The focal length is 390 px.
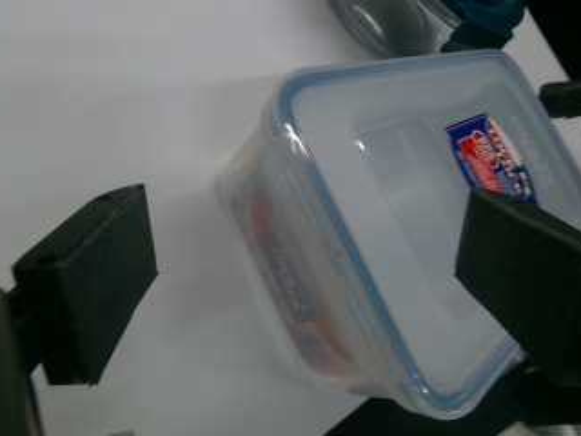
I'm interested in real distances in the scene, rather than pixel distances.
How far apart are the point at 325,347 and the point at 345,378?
1.5cm

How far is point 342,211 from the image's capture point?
0.123m

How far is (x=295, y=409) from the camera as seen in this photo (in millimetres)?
163

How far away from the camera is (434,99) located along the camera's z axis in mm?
170

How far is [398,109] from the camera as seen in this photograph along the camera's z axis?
0.505 ft

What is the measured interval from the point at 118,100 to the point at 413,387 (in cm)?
15.8

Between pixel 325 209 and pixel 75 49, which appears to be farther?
pixel 75 49

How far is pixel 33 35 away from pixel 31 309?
14.0 cm

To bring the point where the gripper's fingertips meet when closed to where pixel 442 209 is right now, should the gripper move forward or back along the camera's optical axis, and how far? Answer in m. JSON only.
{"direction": "forward", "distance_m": 0.034}

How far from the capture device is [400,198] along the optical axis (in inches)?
5.40

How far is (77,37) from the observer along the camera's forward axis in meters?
0.167

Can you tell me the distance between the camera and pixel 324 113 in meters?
0.132

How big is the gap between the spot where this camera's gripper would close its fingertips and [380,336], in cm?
3.5

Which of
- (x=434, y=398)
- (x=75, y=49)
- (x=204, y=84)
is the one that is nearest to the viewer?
(x=434, y=398)

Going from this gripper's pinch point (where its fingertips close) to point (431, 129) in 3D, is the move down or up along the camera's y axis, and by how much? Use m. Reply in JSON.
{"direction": "up", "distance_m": 0.042}

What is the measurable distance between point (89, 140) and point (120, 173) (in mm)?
18

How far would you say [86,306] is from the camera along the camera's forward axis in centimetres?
7.4

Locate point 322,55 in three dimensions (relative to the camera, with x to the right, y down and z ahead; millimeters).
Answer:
(20, -105, 253)

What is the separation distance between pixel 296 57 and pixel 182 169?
0.114 m

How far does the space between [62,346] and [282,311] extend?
0.104 meters

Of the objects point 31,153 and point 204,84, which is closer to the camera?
point 31,153

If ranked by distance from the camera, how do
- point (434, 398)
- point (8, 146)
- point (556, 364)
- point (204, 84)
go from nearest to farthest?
point (556, 364) → point (434, 398) → point (8, 146) → point (204, 84)

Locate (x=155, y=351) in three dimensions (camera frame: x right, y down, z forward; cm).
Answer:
(-4.9, 4.8, 14.1)

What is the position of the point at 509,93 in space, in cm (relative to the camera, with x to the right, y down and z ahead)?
(11.6, -6.6, 21.1)

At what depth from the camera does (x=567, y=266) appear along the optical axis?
7.2 centimetres

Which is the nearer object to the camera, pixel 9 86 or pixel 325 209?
pixel 325 209

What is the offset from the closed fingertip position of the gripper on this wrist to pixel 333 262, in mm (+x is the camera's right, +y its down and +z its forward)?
(6, 7, 9)
